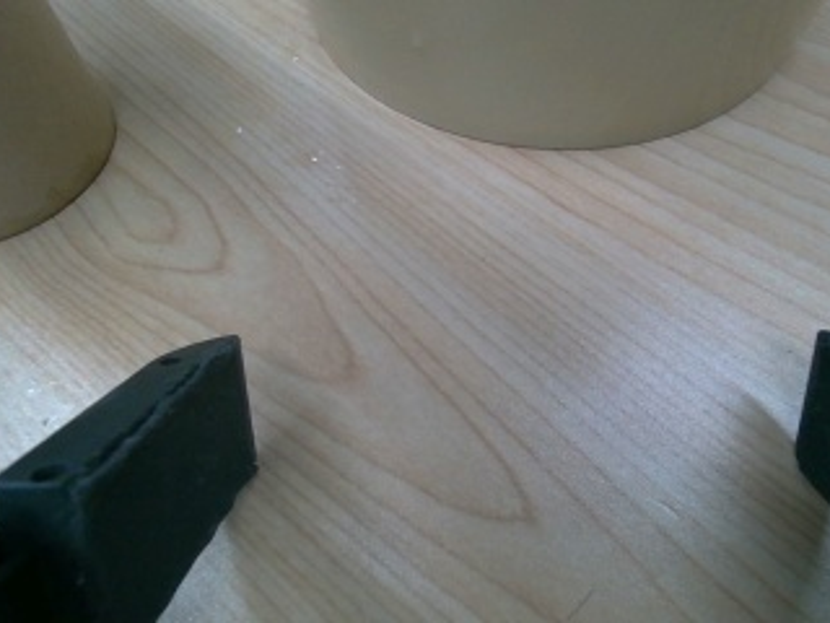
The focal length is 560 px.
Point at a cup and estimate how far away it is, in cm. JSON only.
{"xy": [561, 73], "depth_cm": 10.8}
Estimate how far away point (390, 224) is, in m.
0.117
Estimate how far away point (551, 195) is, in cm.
12.1
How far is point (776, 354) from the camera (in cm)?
10.4
